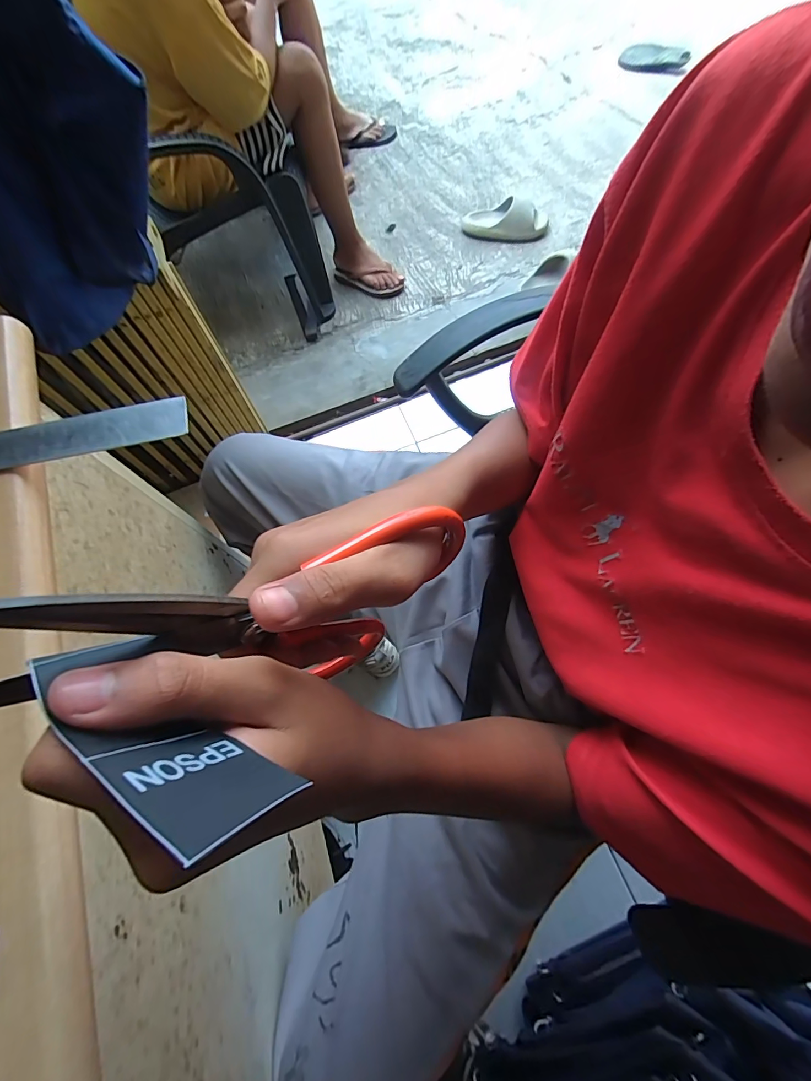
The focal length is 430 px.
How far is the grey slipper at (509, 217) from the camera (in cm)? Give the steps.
Edge pixels: (461, 221), (548, 221)
Physical size parallel to the image plane ≈ 27.8 cm
Size in pixels = 548 - 461 = 87 px
Distance = focal length · physical size / size in pixels = 430 · 27.8 / 87 = 137.4 cm
